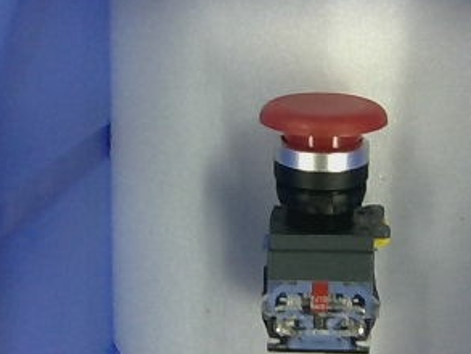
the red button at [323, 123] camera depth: 0.217 metres
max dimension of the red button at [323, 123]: 0.038 metres
